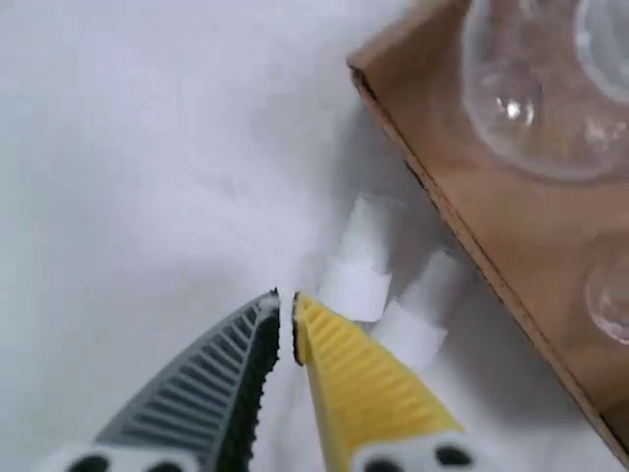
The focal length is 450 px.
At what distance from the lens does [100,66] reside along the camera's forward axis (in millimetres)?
176

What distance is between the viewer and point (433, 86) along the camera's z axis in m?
0.158

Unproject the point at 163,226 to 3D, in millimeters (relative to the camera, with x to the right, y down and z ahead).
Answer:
(-59, -2, 186)

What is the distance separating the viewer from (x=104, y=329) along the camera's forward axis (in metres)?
0.200

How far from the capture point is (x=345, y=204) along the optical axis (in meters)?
0.174

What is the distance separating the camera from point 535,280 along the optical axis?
16.7 cm

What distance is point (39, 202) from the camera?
0.191m

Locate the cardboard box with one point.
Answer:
[472, 236]

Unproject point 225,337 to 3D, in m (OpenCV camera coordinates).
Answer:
(-0.020, 0.026, 0.109)

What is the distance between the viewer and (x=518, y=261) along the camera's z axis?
0.548ft

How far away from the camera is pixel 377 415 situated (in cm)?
9.1

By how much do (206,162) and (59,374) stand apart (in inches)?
4.88

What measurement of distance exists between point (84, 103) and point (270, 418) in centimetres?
15.3

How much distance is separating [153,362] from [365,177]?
0.124m

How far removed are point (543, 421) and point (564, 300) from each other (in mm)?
48
